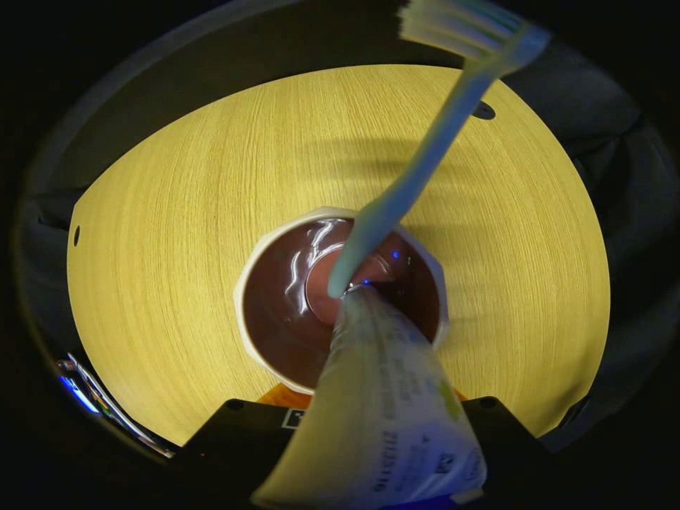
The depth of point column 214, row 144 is 212 mm.
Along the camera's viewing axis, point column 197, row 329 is 177 mm out.
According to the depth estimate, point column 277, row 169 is 202 mm from the camera.
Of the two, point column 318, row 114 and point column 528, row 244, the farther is point column 318, row 114.
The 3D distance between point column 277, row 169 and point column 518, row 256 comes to 262 mm.
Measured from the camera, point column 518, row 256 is 179 mm away.
